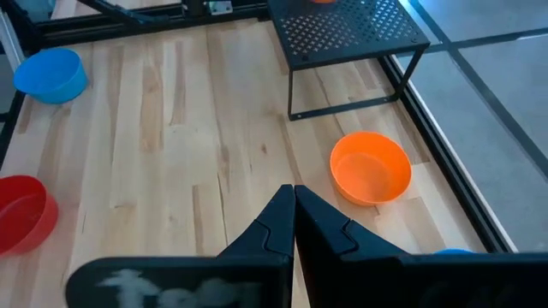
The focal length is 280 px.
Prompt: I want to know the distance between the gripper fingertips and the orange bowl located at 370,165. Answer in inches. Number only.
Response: 15.0

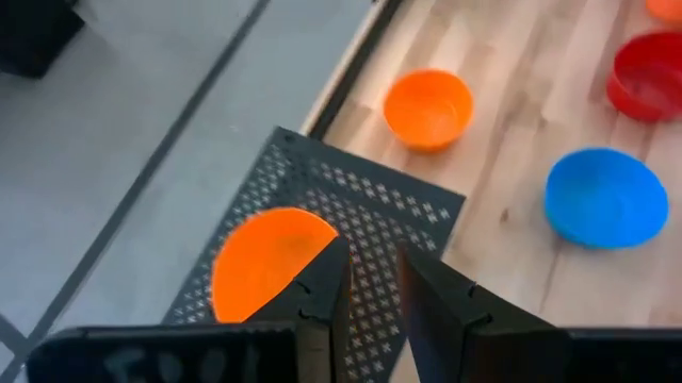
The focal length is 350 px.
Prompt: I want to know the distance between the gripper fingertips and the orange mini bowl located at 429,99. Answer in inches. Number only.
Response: 17.2

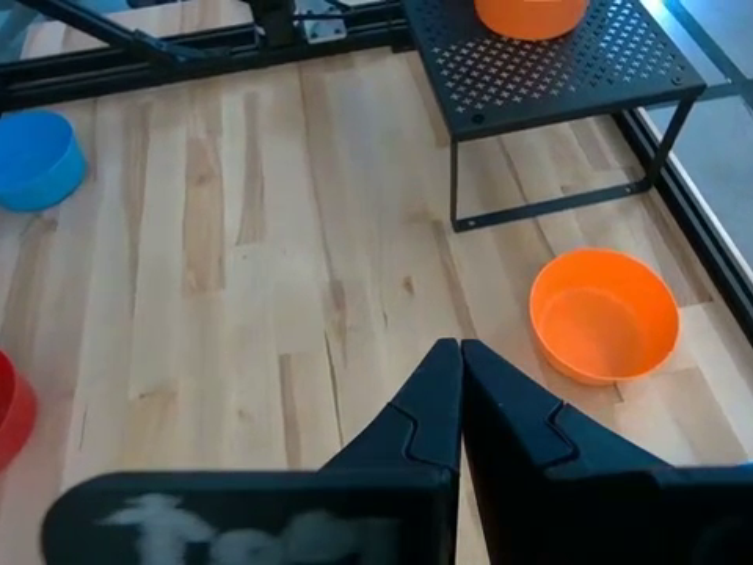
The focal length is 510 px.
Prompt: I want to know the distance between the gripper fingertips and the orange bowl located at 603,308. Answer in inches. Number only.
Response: 15.1

